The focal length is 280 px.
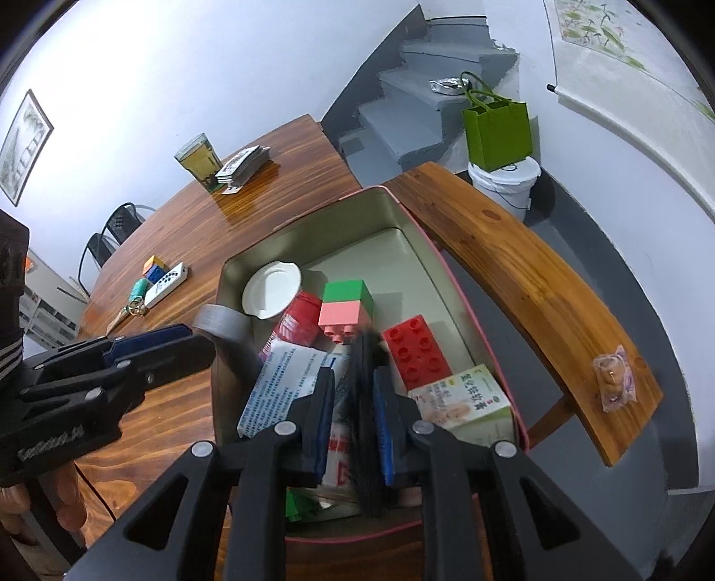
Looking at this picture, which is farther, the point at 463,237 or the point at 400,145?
the point at 400,145

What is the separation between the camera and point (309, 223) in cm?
24.9

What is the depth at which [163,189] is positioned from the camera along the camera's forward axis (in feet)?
5.48

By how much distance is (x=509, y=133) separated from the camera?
777 mm

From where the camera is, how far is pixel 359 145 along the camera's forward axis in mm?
1563

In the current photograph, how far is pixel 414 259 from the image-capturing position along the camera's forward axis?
0.24 metres

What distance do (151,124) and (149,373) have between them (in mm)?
2212

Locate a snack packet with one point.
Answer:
(615, 380)

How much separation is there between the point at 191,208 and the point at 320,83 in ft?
4.94

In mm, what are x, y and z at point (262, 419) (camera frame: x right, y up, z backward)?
(-57, -73, -158)

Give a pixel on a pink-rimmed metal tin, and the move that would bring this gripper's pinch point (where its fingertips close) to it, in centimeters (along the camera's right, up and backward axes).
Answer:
(380, 192), offset (2.4, 13.8, -10.2)

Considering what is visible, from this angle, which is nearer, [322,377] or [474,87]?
[322,377]

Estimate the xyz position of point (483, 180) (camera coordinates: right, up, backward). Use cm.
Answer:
(51.4, 49.1, -90.5)

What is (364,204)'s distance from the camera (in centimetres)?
24.5

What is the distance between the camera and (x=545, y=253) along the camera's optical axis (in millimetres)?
524

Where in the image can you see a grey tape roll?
(221, 322)

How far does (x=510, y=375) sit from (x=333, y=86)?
1924 mm

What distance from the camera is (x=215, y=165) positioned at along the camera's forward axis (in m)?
0.50

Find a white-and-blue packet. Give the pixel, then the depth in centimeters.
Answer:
(286, 380), 16.9 centimeters

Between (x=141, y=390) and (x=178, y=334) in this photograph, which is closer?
(x=141, y=390)

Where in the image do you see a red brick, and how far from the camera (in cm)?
[418, 353], 17.7 cm

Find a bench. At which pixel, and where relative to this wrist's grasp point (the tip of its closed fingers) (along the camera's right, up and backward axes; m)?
[536,286], offset (0.399, 0.078, -0.368)

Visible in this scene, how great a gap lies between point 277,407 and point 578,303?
0.60 m
